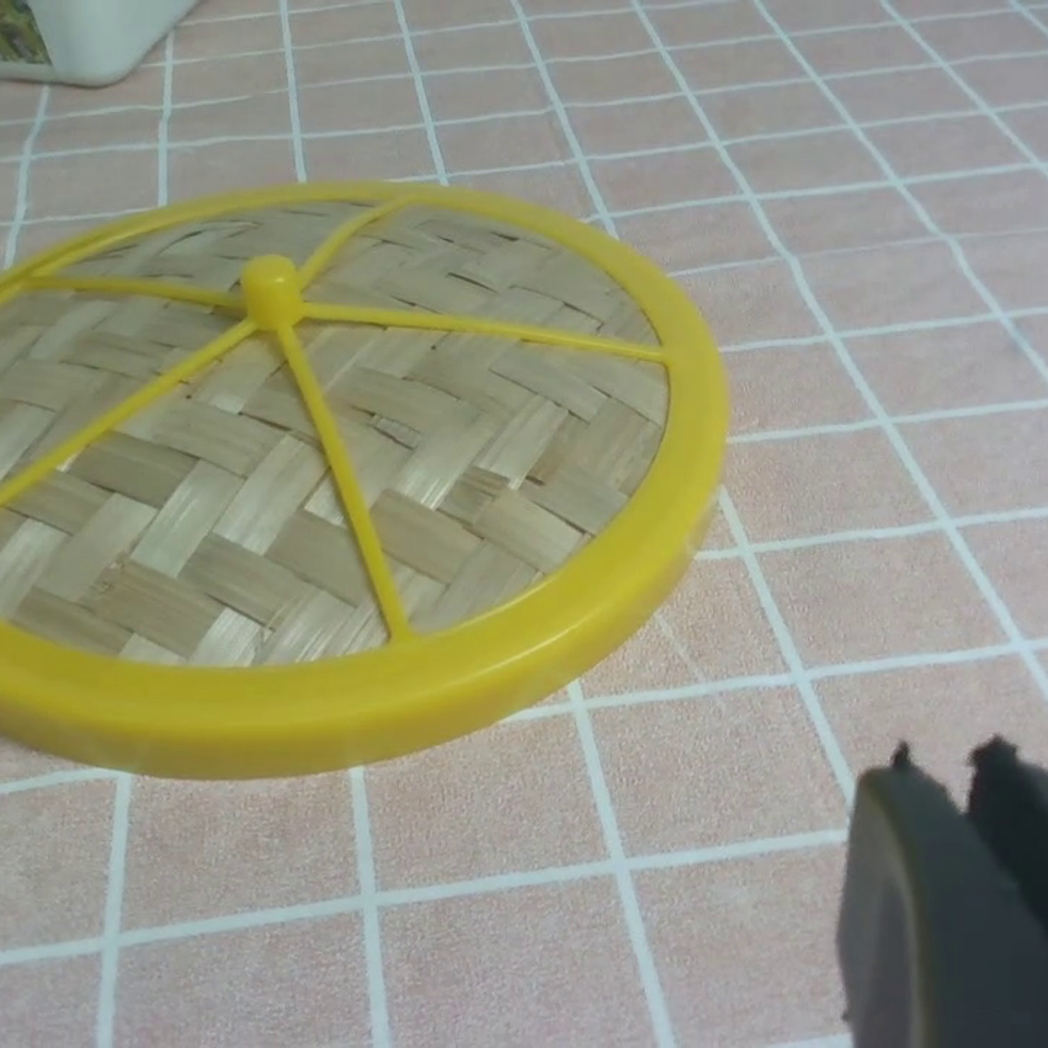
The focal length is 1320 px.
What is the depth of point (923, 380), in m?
0.354
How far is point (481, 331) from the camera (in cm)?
33.3
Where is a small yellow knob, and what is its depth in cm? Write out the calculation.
Pixel: (271, 281)
Edge pixels: (266, 255), (278, 328)
Apparent size = √((278 − 266)² + (328 − 255)²) = 74 px
Physical size ≈ 1.9 cm
Depth = focal length × physical size / apparent size = 1320 × 1.9 / 74 = 33.9 cm
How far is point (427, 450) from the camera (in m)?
0.301
